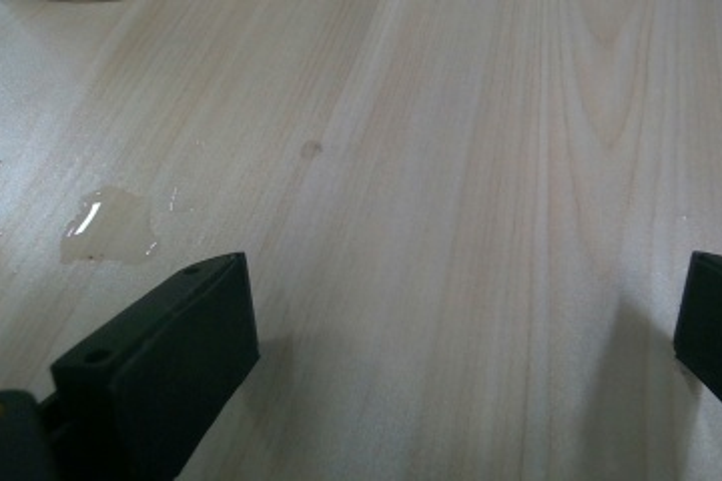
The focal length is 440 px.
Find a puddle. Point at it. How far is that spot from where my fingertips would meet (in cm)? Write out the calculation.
Where the fingertips would meet: pixel (458, 269), depth: about 11.4 cm
Puddle: pixel (109, 235), depth: about 10.8 cm
Ahead = object depth - fingertip depth = 10.8 - 11.4 = -0.6 cm
Right of the fingertips: about -8.8 cm
Down from the fingertips: about -0.9 cm
Straight-line distance = sqrt(ahead^2 + right^2 + down^2) = sqrt((-0.6)^2 + (-8.8)^2 + (-0.9)^2) = 8.9 cm
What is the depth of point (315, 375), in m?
0.09
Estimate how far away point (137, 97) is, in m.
0.13
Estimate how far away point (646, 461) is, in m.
0.09
